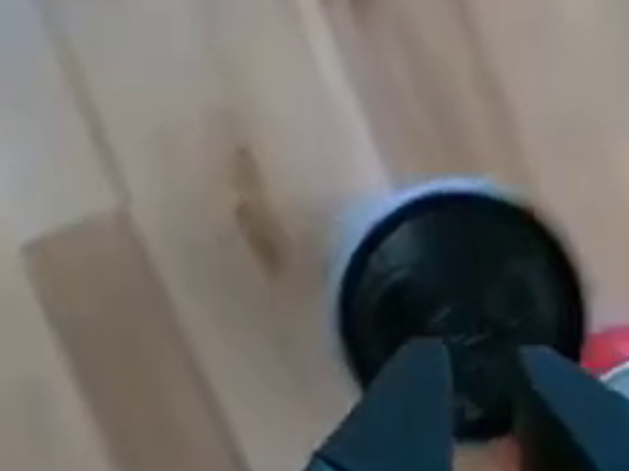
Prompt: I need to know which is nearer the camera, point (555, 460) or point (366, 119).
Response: point (555, 460)

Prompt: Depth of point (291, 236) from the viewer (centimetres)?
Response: 35.1

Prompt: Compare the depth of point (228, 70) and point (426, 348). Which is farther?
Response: point (228, 70)

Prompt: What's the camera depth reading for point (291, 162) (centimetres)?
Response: 35.0

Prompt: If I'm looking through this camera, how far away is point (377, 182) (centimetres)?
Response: 35.2

